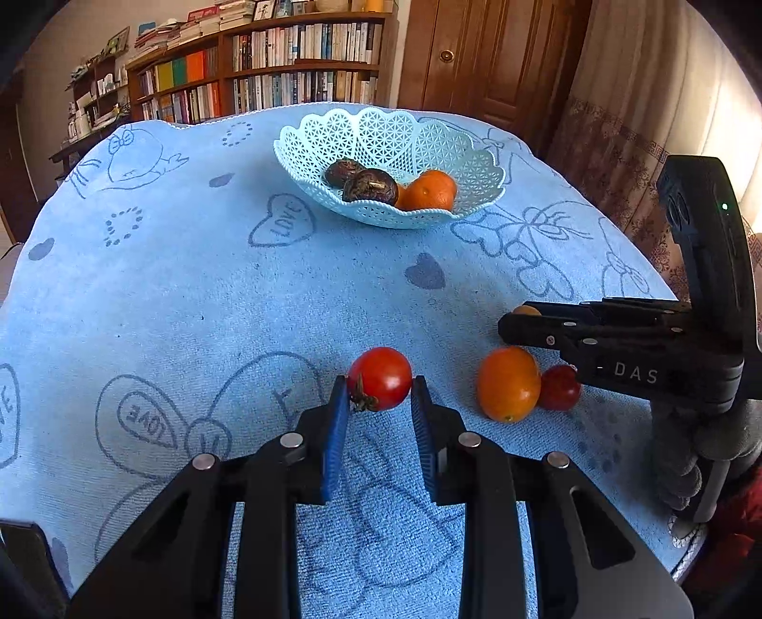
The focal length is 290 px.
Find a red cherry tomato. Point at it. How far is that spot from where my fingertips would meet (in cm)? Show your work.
Where the fingertips would meet: pixel (377, 389), depth ≈ 13.1 cm
Red cherry tomato: pixel (379, 379), depth ≈ 11.1 cm
Ahead = object depth − fingertip depth = 11.1 − 13.1 = -2.0 cm
Right of the fingertips ≈ 0.1 cm
Down from the fingertips ≈ -0.9 cm
Total distance = √(ahead² + right² + down²) = √((-2.0)² + 0.1² + (-0.9)²) = 2.2 cm
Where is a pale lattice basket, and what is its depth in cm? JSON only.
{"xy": [395, 143], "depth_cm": 31.2}
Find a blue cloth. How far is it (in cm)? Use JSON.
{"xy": [186, 304], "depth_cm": 16.9}
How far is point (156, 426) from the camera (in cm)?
11.5
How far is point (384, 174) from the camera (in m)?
0.20
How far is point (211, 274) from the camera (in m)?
0.19
